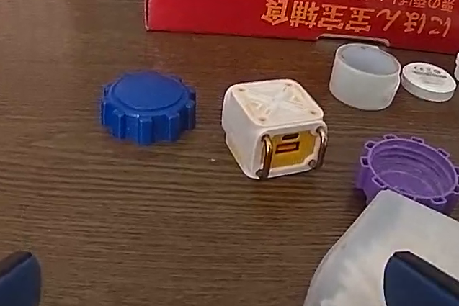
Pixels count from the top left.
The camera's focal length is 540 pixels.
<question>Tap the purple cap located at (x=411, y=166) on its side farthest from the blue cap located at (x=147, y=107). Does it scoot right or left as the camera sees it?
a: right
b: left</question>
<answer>b</answer>
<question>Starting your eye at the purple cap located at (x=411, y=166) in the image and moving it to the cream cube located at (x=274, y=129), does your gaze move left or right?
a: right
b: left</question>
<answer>b</answer>
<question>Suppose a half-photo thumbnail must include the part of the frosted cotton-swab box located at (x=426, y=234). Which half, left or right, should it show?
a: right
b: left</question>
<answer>a</answer>
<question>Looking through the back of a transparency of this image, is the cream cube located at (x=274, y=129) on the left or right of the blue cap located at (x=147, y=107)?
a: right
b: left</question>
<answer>b</answer>
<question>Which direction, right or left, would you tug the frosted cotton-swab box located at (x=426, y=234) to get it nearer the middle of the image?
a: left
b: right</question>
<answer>a</answer>
